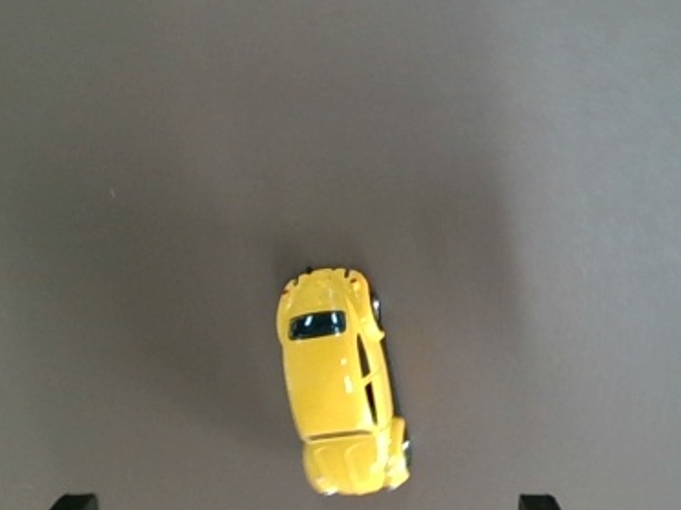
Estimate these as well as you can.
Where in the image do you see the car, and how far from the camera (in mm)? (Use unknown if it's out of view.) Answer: (343,406), 301 mm
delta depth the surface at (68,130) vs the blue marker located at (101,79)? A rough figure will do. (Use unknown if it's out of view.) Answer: unknown
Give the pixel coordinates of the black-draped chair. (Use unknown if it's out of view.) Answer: unknown
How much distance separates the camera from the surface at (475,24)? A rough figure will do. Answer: Close to 301 mm.
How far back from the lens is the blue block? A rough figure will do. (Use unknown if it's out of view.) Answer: unknown
